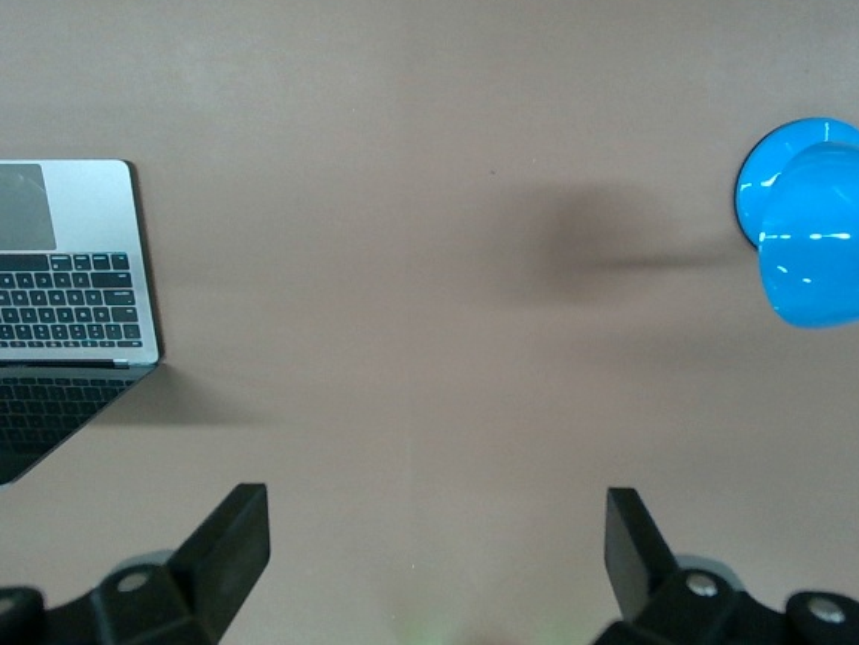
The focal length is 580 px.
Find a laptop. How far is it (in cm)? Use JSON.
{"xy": [78, 316], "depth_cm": 59.3}
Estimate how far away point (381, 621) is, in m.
0.699
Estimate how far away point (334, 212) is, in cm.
57.5
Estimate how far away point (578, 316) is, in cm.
60.4
